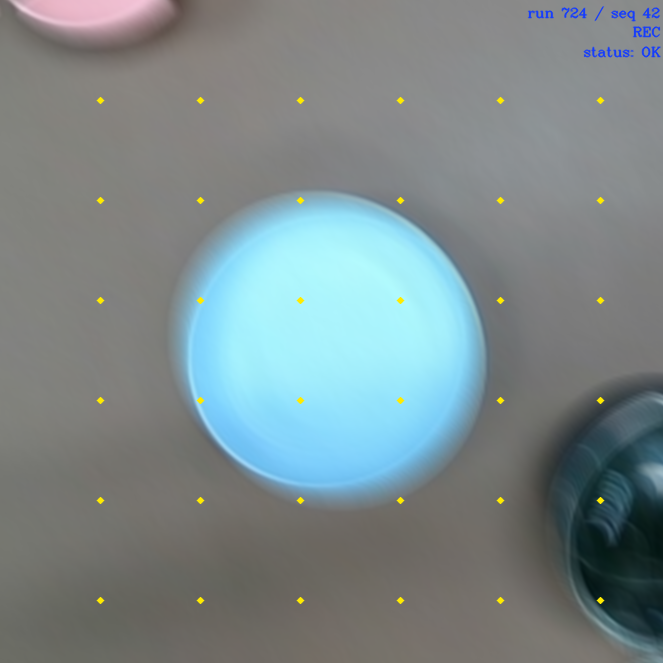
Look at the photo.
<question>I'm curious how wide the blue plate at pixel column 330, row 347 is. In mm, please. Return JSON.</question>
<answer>{"estimate_mm": 201}</answer>
